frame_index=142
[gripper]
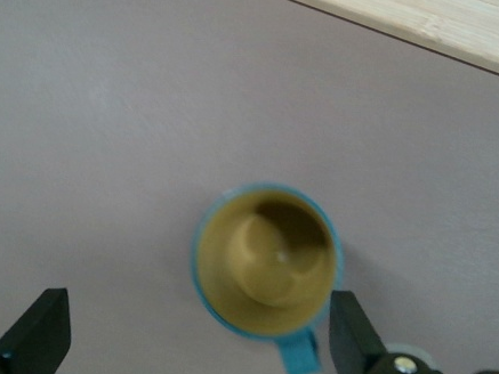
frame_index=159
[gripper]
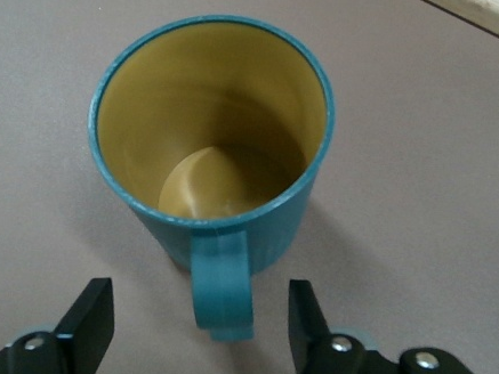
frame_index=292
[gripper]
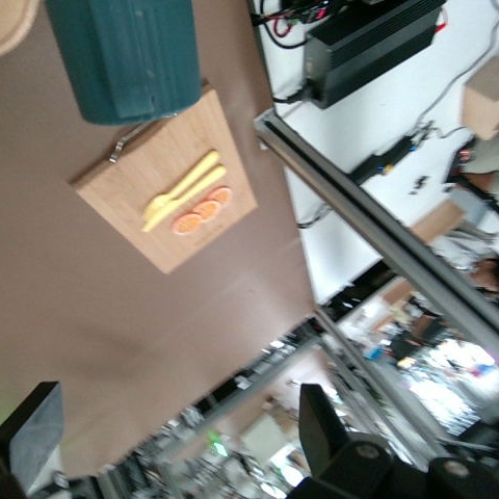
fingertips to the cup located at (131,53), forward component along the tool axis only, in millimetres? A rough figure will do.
approx. 38 mm
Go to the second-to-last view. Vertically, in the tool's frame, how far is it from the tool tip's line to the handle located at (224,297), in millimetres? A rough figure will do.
21 mm up
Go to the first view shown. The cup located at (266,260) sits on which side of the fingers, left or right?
right
